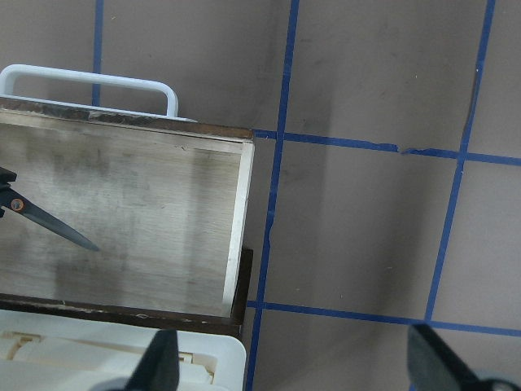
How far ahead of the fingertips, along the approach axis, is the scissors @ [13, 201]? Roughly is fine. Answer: about 6 inches
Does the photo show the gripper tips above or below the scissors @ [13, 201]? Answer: below
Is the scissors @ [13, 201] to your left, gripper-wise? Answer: yes
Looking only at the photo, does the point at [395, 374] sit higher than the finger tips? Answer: no
